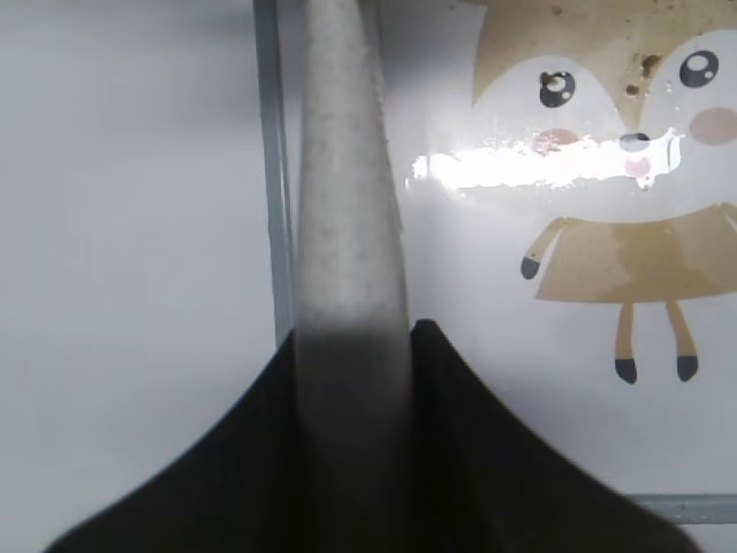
true distance the grey handle located at (346, 173) to the printed cartoon located at (622, 254) - 10.3 centimetres
range the point at (696, 69) to the point at (562, 324) - 8.1 centimetres
the printed cartoon located at (622, 254) z-depth - 16.4 centimetres
depth reading for the grey handle located at (346, 173) - 9.7 centimetres
depth of the point at (451, 355) - 10.3 centimetres
camera range to the point at (671, 512) - 16.0 centimetres
Euclidean the point at (51, 133)–the point at (184, 175) - 5.8 centimetres
distance camera to the point at (51, 133) - 21.3 centimetres
